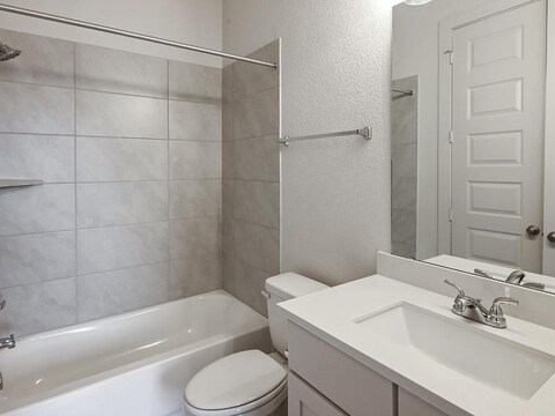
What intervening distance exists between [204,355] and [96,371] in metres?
0.73

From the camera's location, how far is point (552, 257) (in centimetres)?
97

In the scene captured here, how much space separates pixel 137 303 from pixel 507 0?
2.36 meters

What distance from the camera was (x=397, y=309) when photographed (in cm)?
111

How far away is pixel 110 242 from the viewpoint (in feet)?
6.87

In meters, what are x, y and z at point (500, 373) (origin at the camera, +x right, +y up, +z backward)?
(0.57, -0.42, -0.88)

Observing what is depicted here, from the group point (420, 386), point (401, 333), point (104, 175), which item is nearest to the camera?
point (420, 386)

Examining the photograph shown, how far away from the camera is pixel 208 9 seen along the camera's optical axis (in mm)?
2390

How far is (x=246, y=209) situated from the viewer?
2.27 m

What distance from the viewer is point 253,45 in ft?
7.03

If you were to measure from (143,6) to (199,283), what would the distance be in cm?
188

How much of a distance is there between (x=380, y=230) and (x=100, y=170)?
5.42 feet

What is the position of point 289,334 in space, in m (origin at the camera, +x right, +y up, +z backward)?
(0.04, -0.40, -1.06)

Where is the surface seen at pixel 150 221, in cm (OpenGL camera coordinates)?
(-84, -9, -223)

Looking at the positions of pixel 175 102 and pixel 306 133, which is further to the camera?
pixel 175 102

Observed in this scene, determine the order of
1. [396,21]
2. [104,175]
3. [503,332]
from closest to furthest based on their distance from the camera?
[503,332], [396,21], [104,175]

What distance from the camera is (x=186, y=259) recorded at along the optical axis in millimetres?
2401

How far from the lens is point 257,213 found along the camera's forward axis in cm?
218

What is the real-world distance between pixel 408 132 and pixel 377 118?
15 centimetres

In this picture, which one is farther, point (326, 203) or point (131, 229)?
point (131, 229)

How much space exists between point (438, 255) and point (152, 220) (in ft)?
5.70

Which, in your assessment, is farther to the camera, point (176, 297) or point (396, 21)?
point (176, 297)

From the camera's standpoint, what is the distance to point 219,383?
4.58ft
